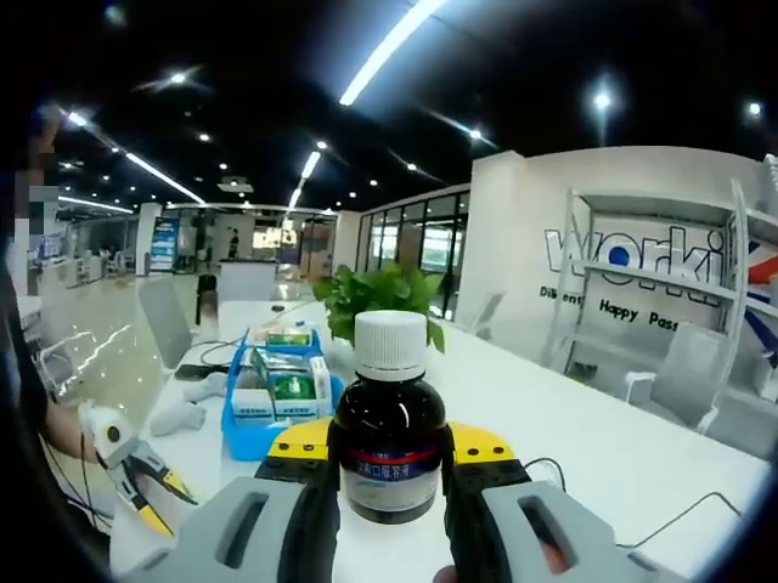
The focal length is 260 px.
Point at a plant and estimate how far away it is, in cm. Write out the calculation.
Position in the image: (349, 292)
Edge pixels: (318, 299), (428, 308)
Span in the image = sqrt((428 - 318)**2 + (308 - 299)**2) = 110 px
Actual span ~ 28.5 cm
Depth = focal length * actual span / span in the image = 260 * 28.5 / 110 = 67.4 cm
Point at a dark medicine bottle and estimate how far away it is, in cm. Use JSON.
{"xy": [390, 418], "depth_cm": 8.7}
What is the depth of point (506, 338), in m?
2.78
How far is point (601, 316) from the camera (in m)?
1.80
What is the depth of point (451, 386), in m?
0.68
